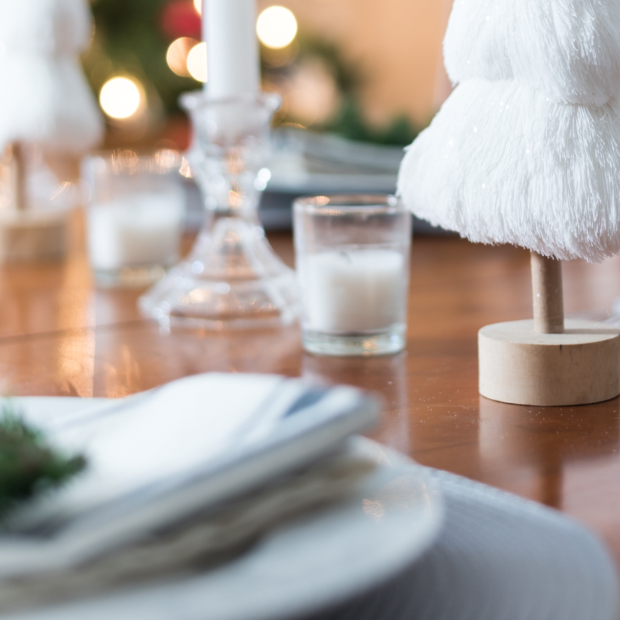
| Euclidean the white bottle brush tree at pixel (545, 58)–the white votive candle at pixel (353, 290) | 15 centimetres |
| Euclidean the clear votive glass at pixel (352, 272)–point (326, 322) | 2 centimetres |
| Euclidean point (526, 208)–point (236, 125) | 21 centimetres |
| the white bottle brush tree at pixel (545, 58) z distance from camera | 74 centimetres |
